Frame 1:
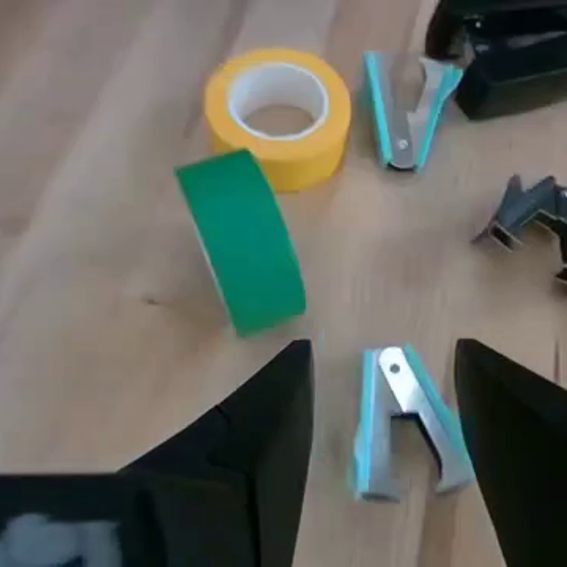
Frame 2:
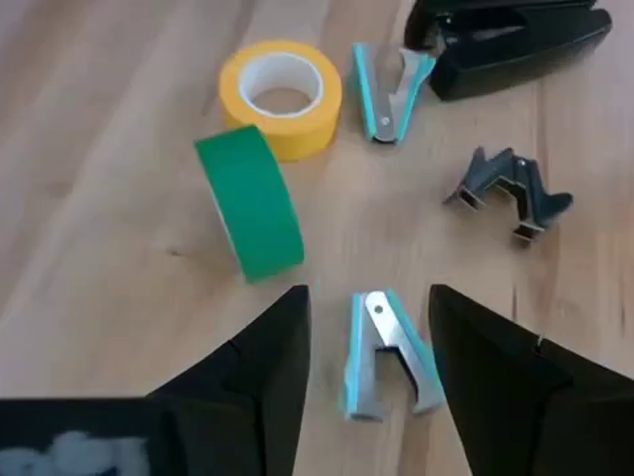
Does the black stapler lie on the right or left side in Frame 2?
right
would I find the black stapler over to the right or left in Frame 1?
right
